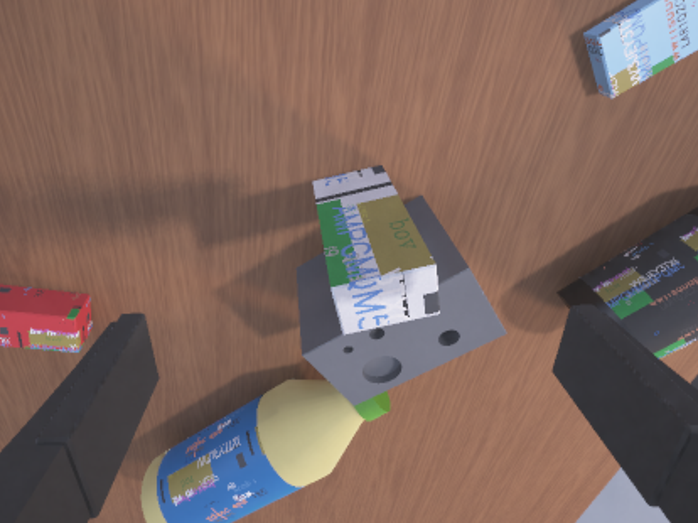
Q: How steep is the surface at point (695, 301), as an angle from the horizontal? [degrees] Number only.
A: 33
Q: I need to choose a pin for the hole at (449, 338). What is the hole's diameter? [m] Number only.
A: 0.010
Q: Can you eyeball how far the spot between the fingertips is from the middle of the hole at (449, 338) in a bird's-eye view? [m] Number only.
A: 0.083
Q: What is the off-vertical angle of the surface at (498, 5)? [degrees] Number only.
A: 90
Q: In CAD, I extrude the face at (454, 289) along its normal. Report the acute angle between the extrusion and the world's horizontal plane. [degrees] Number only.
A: 89
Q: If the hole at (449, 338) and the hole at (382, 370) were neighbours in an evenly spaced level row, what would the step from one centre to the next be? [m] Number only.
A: 0.034
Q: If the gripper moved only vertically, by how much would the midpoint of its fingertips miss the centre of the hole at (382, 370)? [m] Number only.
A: 0.085
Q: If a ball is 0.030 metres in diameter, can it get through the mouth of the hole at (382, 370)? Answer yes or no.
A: No
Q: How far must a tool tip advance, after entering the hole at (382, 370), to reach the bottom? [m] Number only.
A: 0.004
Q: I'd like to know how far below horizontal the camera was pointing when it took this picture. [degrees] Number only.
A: 53
